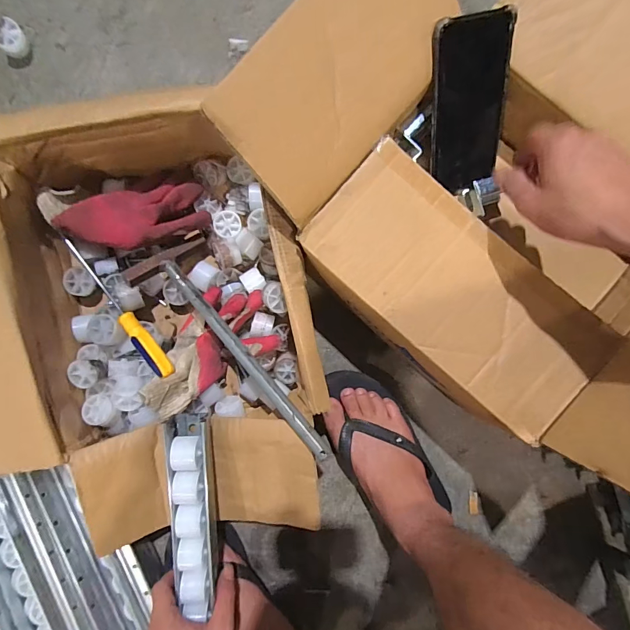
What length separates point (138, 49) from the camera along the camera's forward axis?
530mm

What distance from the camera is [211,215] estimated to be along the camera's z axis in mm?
489

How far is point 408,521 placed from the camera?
408 mm

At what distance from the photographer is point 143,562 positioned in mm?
467

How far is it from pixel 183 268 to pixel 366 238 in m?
0.254

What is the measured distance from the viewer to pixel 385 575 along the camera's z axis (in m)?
0.522

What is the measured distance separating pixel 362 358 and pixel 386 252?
185 mm

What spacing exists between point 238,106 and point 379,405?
363 mm

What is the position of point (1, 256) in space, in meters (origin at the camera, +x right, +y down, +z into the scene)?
(-0.303, -0.056, 0.374)

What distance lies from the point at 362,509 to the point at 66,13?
776 mm

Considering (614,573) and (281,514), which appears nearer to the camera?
(281,514)

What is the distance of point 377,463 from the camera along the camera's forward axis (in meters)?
0.458

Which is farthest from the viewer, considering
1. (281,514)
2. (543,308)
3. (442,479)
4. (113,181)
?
(442,479)

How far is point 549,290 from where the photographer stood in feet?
1.265

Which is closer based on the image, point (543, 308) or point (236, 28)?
point (543, 308)

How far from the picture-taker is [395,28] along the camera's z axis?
1.246 feet

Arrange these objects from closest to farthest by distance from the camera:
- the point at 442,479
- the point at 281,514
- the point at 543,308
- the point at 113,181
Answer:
1. the point at 543,308
2. the point at 281,514
3. the point at 113,181
4. the point at 442,479

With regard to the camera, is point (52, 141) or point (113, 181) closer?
point (52, 141)

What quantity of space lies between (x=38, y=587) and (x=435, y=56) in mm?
719

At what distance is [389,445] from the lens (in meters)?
0.471

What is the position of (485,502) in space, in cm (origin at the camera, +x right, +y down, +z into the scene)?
(23.7, 26.3, 53.3)

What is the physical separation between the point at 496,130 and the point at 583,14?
11.6 centimetres

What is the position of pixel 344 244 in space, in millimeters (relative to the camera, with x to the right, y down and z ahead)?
(29, -70, 393)
